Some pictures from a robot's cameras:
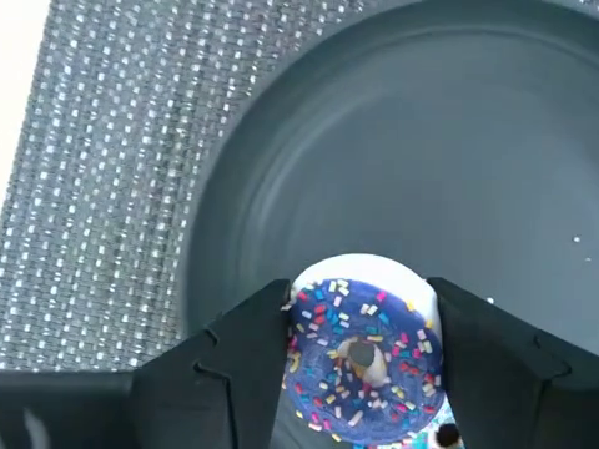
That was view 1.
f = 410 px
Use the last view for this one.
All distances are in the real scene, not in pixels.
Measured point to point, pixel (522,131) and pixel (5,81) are 0.198 m apart.
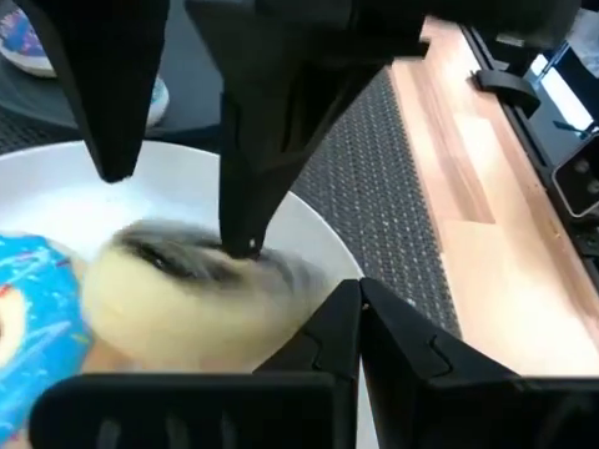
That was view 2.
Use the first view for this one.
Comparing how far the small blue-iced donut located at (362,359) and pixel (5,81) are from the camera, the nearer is the small blue-iced donut located at (362,359).
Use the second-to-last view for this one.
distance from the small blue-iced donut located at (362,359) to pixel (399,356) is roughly 0.009 m
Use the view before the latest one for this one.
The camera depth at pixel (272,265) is 0.143 m.
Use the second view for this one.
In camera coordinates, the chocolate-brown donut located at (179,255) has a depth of 0.110 m.
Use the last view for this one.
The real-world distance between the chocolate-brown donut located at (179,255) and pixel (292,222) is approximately 0.086 m.
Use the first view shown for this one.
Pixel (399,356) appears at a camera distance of 0.087 m.
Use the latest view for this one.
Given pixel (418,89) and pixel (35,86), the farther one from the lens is pixel (418,89).
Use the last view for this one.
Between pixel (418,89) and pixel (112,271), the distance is 0.292 m.
